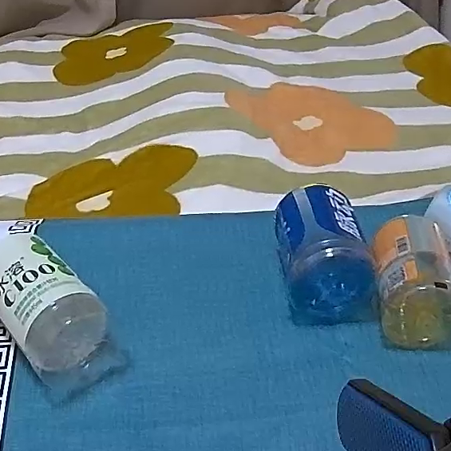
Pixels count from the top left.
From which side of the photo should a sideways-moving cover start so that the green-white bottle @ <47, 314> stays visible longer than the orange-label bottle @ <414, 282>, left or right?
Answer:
right
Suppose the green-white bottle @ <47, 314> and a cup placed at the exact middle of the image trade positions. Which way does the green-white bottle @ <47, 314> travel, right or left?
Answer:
right
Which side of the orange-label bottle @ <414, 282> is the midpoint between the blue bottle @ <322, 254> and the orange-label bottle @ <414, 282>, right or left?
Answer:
left
